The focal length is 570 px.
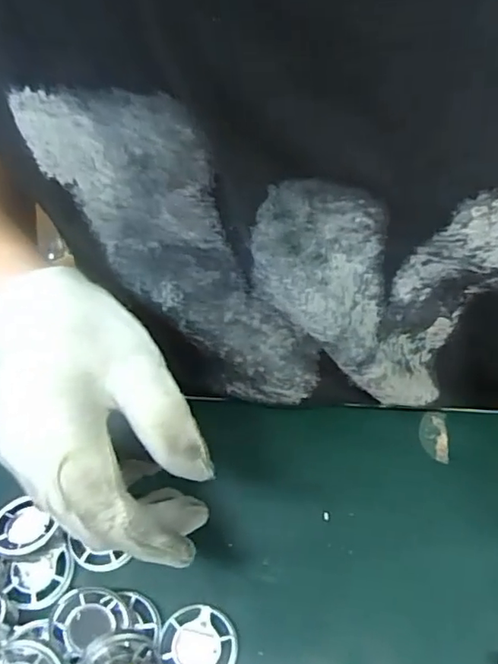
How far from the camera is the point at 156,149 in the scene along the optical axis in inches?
8.69

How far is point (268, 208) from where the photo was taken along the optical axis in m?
0.22

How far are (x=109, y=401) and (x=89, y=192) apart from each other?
8.6 cm

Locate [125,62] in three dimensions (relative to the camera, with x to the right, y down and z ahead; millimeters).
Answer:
(-40, -86, 199)

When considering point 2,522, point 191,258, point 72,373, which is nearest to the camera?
point 72,373

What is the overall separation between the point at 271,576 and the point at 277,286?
0.15 m

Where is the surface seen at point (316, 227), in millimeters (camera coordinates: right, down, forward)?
(29, -42, 245)

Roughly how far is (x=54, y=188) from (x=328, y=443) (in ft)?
0.65

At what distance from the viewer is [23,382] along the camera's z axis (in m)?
0.24

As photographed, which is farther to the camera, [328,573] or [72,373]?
[328,573]

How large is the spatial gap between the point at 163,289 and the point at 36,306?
60 mm

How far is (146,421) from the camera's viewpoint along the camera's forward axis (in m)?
0.24

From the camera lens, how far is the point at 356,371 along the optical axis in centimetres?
28.9

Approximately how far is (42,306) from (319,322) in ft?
0.40

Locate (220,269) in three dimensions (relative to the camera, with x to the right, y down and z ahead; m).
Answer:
(-0.013, -0.028, 0.277)

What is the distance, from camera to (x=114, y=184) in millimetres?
241

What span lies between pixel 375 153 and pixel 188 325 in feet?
0.42

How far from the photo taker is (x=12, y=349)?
0.24 meters

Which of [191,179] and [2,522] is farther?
[2,522]

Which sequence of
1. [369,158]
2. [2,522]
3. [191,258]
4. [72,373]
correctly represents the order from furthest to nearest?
[2,522] > [191,258] > [72,373] > [369,158]

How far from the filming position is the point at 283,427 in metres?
0.34

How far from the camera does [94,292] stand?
0.26 meters

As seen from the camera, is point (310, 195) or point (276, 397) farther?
point (276, 397)
